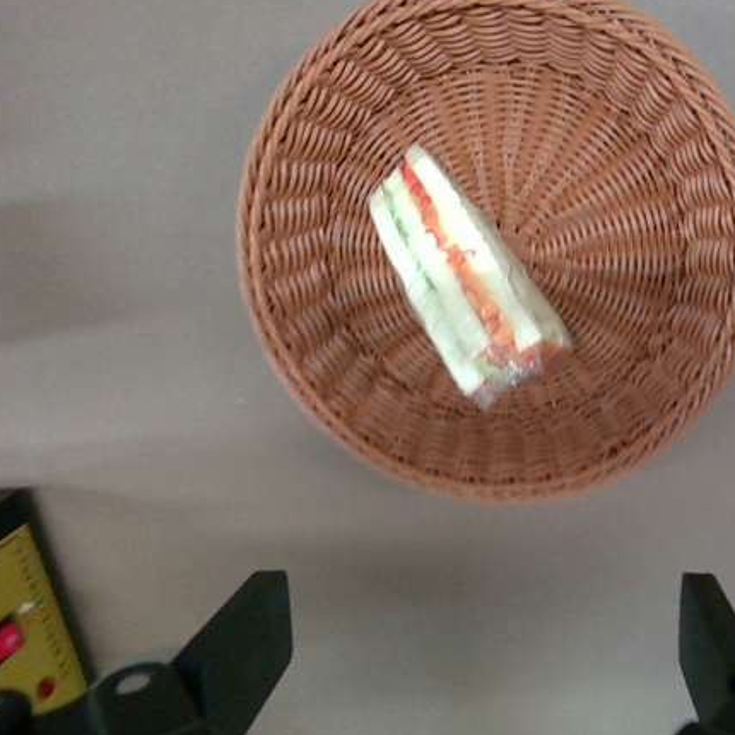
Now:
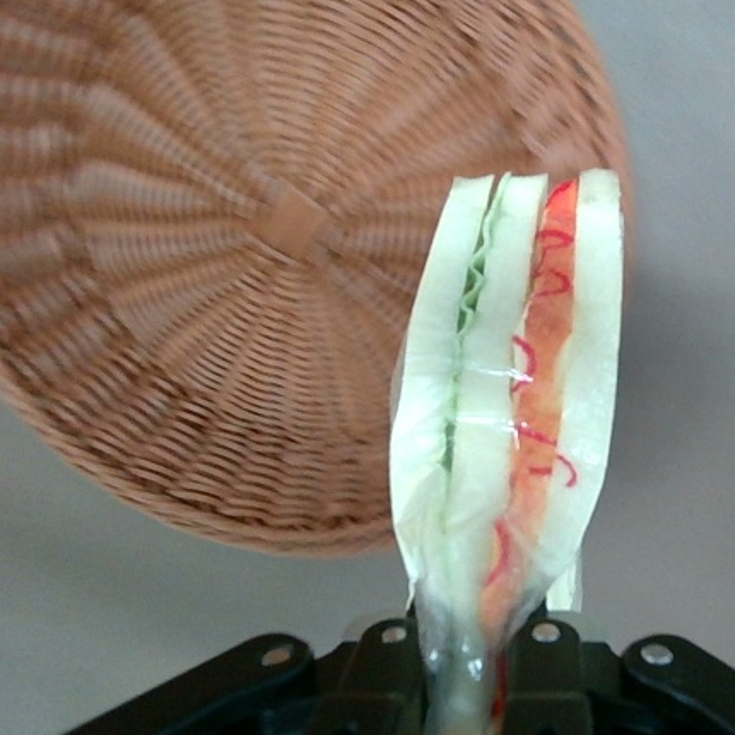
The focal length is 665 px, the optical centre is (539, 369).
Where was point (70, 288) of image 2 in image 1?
[362, 368]
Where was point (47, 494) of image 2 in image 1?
[381, 534]
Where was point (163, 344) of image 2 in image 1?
[434, 383]
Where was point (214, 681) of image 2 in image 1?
on the gripper
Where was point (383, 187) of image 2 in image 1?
[552, 203]
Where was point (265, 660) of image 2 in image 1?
on the gripper
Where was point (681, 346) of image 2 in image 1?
out of view
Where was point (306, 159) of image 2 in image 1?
[493, 208]
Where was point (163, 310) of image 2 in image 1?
[426, 358]
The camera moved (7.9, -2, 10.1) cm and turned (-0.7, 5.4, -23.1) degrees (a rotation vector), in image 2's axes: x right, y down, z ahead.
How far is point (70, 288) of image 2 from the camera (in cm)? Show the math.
In image 1: (362, 368)
Lens distortion: small
Corrected for the turn = (362, 368) rotated by (0.7, -5.4, 23.1) degrees = (311, 276)
Shift in x = 311 - 70 = 241 px
Pixels from centre = 311 - 539 = -228 px
Depth = (focal length * move right - pixels from centre * move ahead) / shift = (665 * 7.9 - (-228) * 10.1) / 241 = (5253.5 - (-2302.8)) / 241 = 7556.3 / 241 = 31.4 cm
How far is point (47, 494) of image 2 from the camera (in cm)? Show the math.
In image 1: (381, 534)
Lens distortion: small
Corrected for the turn = (381, 534) rotated by (0.7, -5.4, 23.1) degrees = (262, 441)
Shift in x = 262 - 47 = 215 px
Pixels from centre = 262 - 539 = -277 px
Depth = (focal length * move right - pixels from centre * move ahead) / shift = (665 * 7.9 - (-277) * 10.1) / 215 = (5253.5 - (-2797.7)) / 215 = 8051.2 / 215 = 37.4 cm
